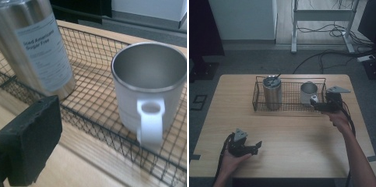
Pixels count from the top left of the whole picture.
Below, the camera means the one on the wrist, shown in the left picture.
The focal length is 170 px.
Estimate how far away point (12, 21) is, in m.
0.19
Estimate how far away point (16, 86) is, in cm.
33.0
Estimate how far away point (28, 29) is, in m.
0.20
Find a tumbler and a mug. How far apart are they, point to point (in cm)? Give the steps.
Tumbler: at (40, 50), depth: about 22.5 cm
Mug: at (149, 78), depth: about 24.5 cm
Offset across the image: about 15.3 cm
Depth offset = 24.5 - 22.5 = 2.0 cm
Distance = sqrt(offset across the image^2 + depth offset^2) = sqrt(15.3^2 + 2.0^2) = 15.4 cm
